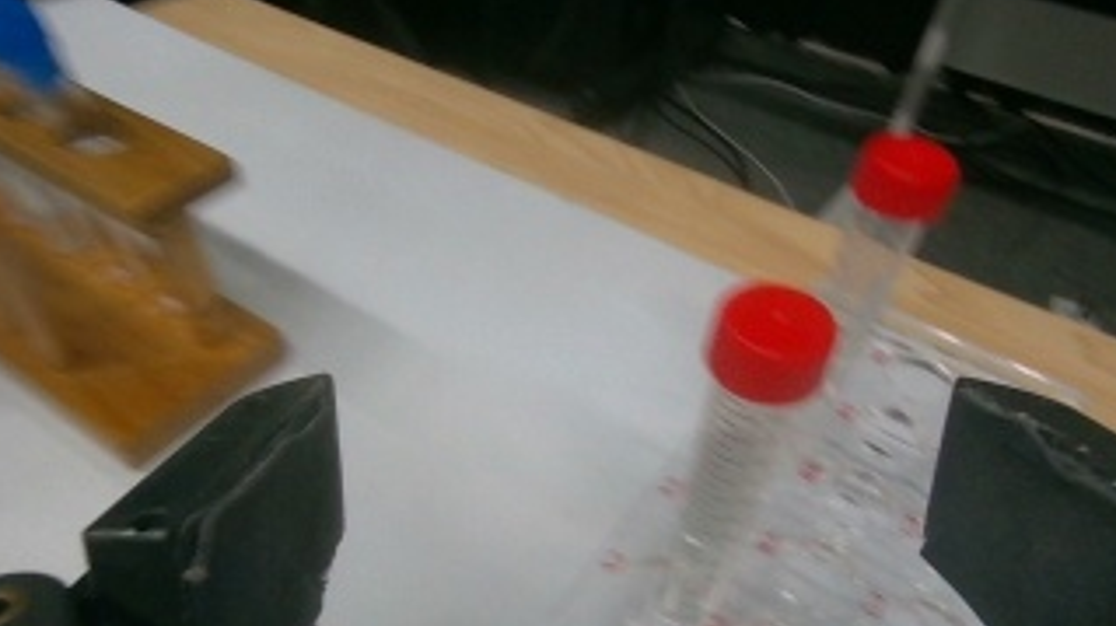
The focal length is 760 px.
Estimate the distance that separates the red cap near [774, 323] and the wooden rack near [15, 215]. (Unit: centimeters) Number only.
32
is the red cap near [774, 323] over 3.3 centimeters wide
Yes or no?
no
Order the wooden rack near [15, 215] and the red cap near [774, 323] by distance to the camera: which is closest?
red cap
